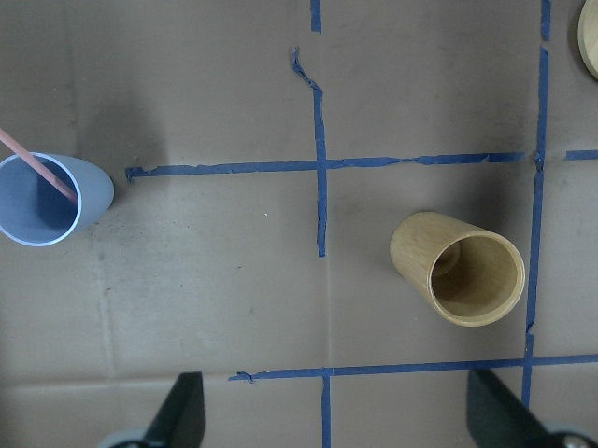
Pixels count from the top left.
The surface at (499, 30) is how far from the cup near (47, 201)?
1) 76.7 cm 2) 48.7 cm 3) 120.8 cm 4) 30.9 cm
2
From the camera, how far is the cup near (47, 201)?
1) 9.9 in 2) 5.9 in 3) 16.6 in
3
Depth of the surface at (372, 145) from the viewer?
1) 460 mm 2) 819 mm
1
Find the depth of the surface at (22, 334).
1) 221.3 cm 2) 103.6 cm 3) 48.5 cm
3
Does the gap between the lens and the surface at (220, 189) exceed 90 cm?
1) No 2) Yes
1
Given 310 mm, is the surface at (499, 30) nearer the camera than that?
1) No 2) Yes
1
